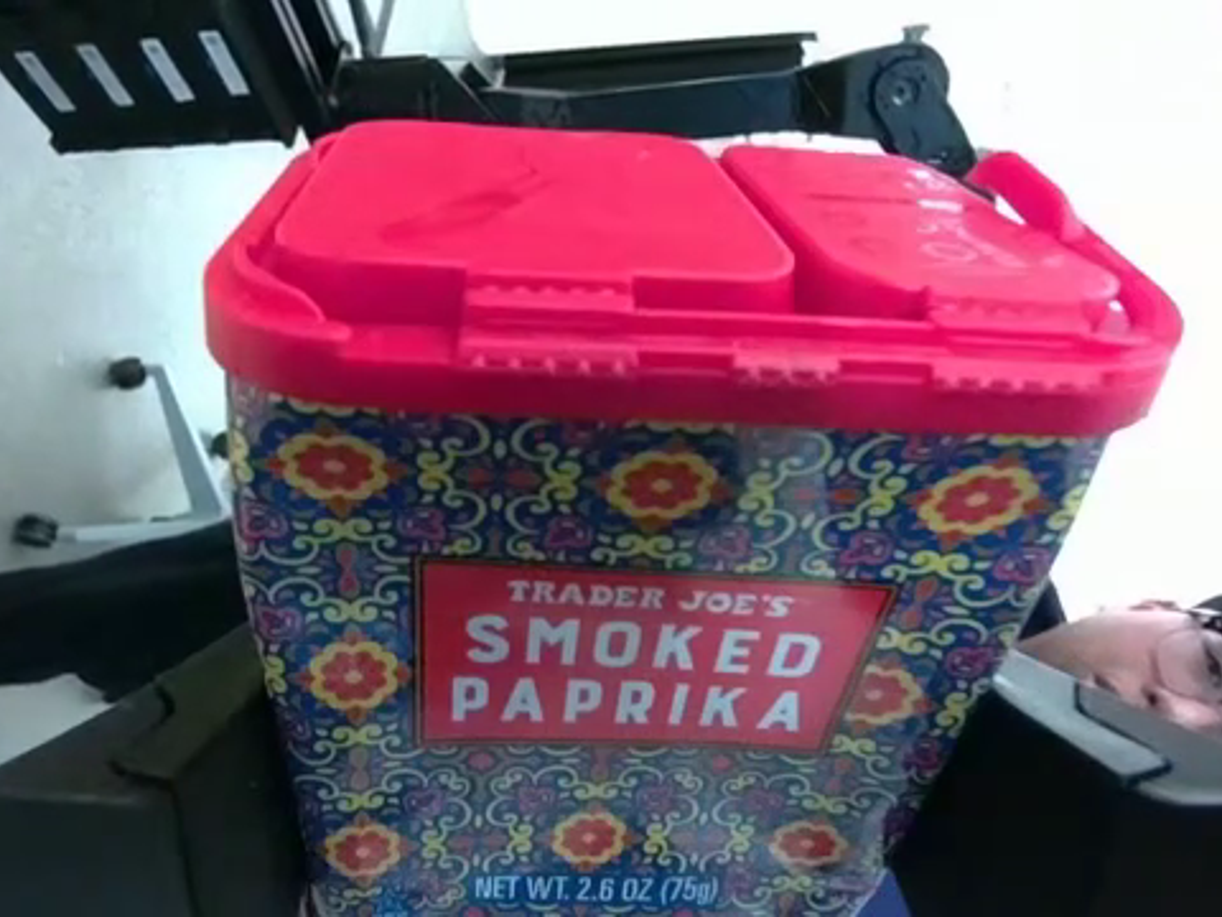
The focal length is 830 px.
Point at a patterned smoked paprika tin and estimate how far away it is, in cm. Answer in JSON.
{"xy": [681, 403], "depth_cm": 4.8}
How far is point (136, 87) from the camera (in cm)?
53.1
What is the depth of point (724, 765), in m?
0.069
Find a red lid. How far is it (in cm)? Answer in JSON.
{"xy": [467, 268], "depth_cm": 4.8}
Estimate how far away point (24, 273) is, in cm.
138.5
